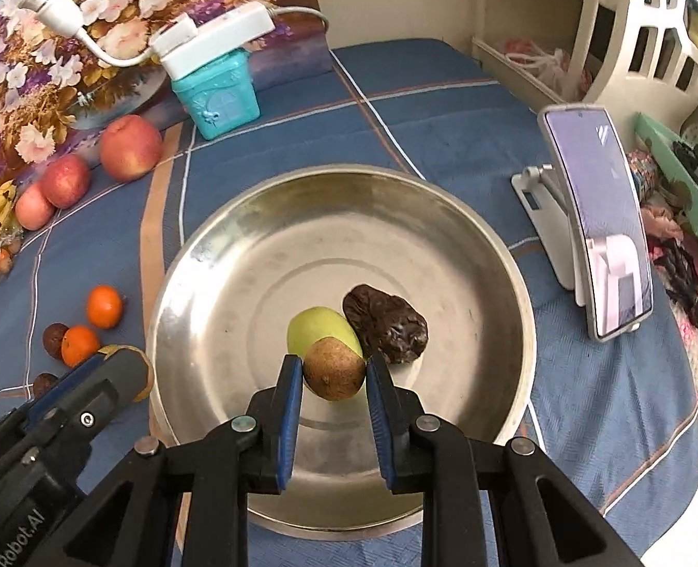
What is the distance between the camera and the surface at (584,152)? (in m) 0.152 m
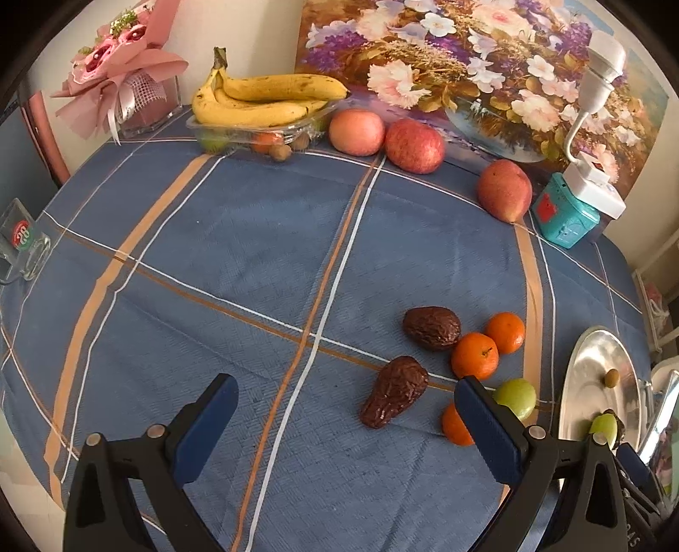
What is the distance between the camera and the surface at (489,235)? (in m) 0.254 m
